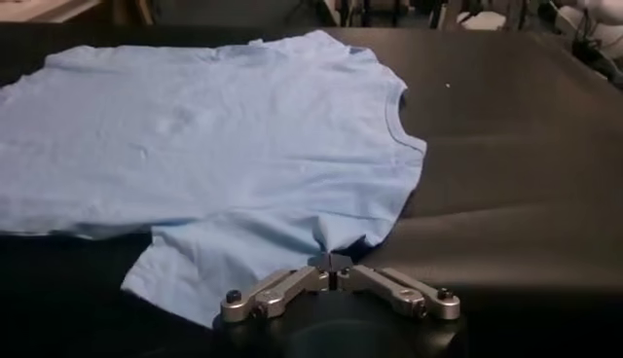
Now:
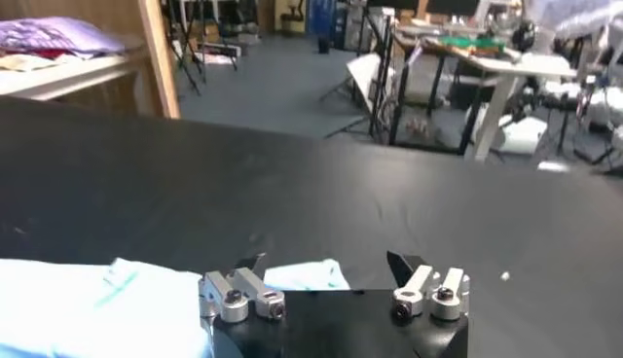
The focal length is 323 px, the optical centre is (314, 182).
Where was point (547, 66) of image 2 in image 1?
out of view
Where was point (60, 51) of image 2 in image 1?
out of view
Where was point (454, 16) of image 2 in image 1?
out of view
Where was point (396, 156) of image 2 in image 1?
[372, 33]
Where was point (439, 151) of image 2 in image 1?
hidden
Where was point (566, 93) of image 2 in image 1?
out of view
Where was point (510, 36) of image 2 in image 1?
out of view
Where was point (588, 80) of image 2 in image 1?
out of view
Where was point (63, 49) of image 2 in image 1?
out of view
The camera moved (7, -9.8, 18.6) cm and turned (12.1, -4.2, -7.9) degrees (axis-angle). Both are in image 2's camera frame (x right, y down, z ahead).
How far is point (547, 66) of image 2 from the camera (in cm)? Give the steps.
Match in image 1: out of view, so can't triangulate
Depth by eye: about 120.8 cm
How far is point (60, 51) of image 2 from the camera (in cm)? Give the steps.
Match in image 1: out of view, so can't triangulate
Depth by eye: about 84.1 cm
